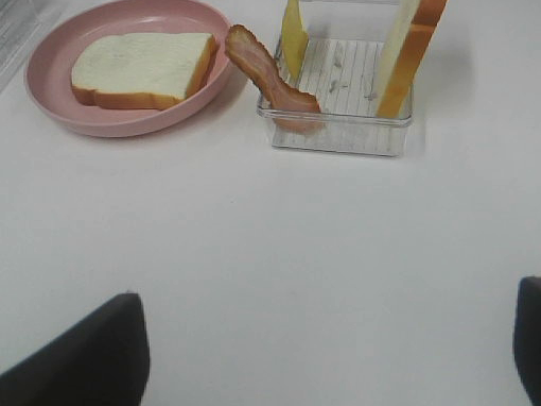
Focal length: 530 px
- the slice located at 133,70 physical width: 12.8 centimeters
